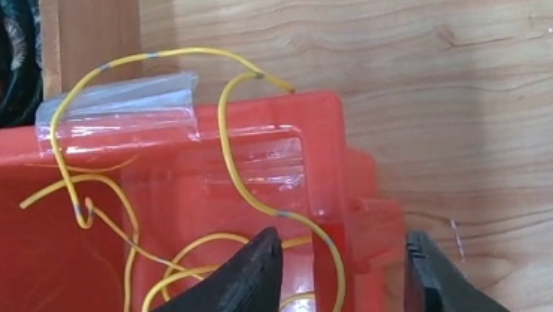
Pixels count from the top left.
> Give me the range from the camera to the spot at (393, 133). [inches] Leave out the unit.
8.8
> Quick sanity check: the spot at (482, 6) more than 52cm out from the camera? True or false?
false
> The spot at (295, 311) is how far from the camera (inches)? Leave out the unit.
8.9
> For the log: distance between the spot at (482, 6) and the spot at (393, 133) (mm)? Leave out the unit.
53
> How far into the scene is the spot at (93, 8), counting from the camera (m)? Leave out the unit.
0.237
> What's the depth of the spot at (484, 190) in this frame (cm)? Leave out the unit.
21.0
